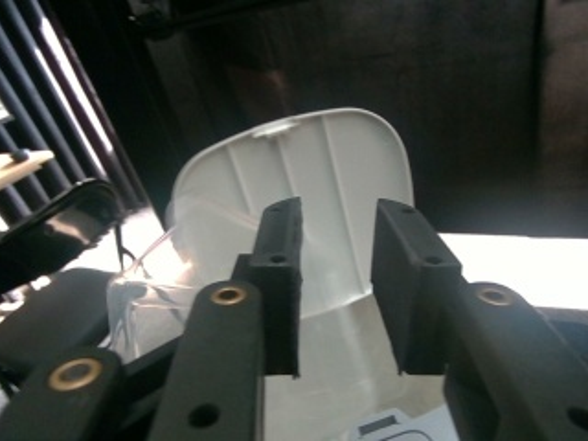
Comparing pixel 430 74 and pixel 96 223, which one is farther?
pixel 430 74

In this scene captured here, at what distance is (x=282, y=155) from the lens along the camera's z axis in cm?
26.9

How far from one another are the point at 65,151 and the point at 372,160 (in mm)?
2276

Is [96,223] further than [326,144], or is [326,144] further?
[96,223]

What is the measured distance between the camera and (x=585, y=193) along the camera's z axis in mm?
1114

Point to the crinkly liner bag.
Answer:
(146, 294)

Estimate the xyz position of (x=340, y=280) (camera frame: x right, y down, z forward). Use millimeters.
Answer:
(37, 47, 315)

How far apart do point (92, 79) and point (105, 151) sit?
1.158m

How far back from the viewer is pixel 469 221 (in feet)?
4.272

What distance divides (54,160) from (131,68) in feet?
3.490

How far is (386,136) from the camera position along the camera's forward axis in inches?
10.78

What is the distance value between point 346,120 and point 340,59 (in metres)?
1.020

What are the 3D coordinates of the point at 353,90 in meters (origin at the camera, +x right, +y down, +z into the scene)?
(0.185, -0.400, 1.229)

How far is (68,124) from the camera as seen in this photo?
2167 millimetres

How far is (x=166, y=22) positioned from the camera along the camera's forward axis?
1302mm

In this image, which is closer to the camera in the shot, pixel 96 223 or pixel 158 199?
pixel 96 223

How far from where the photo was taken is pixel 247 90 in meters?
1.387

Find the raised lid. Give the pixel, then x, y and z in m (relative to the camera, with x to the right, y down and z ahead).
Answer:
(316,197), at (0.017, -0.016, 0.286)

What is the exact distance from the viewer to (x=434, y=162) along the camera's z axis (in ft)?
4.078
